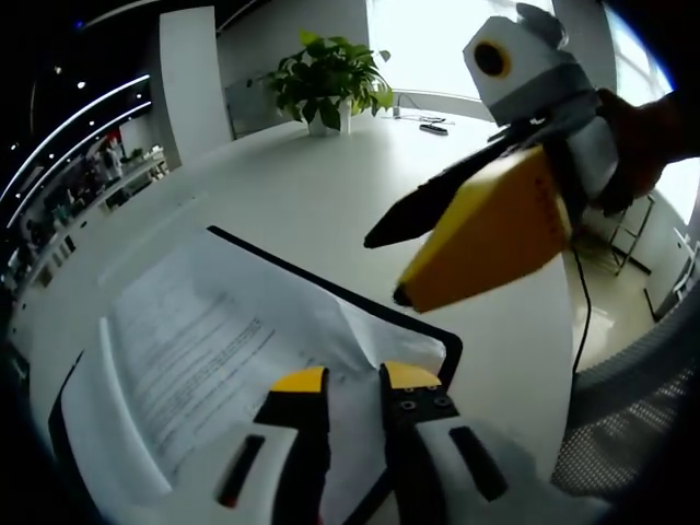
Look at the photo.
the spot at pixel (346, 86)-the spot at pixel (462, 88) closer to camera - The spot at pixel (346, 86)
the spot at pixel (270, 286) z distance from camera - 17.3 centimeters
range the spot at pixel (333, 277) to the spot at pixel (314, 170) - 27.1 centimeters
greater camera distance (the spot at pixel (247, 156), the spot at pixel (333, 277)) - The spot at pixel (247, 156)
